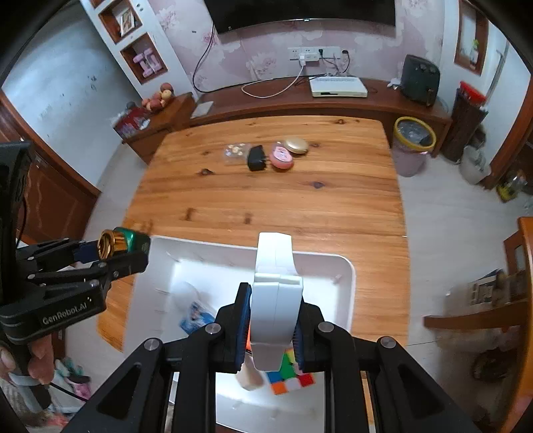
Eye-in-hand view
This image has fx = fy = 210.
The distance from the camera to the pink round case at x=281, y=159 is 37.5 cm.
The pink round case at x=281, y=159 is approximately 4.8 cm in width.
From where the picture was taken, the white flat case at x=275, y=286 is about 7.7 cm away.
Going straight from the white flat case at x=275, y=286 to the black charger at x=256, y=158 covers 36.4 cm.
